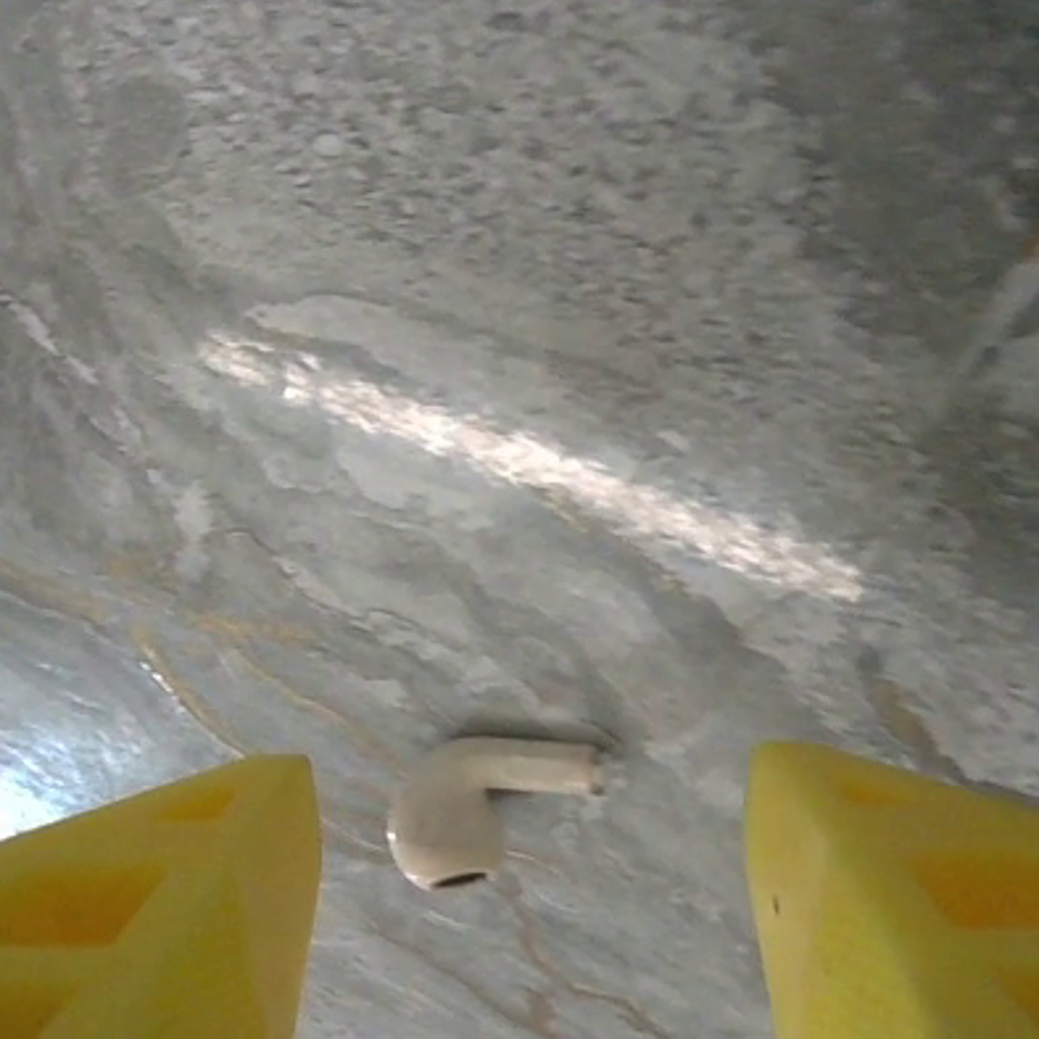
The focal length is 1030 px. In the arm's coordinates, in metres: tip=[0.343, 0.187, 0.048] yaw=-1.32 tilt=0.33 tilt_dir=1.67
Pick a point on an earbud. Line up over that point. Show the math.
Earbud: pixel (462, 808)
Going straight down, the gripper lands at: (621, 600)
Offset right in the image ≈ -0.021 m
Offset up in the image ≈ -0.037 m
Image right, in the arm's axes = (cos(yaw), sin(yaw)) = (cos(-1.32), sin(-1.32)) = (0.248, -0.969)
Image up, in the arm's axes = (-sin(yaw), cos(yaw)) = (0.969, 0.248)
Move = offset right × image right + offset up × image up = -0.021 × (0.248, -0.969) + (-0.037) × (0.969, 0.248) = (-0.041, 0.011) m
Goal = tip + move = (0.343, 0.187) + (-0.041, 0.011) = (0.302, 0.198) m
Distance to move = √((-0.041)² + 0.011²) = 0.042 m
Lined up before the move (within 0.02 m)? 0.042 ≥ 0.02, so no
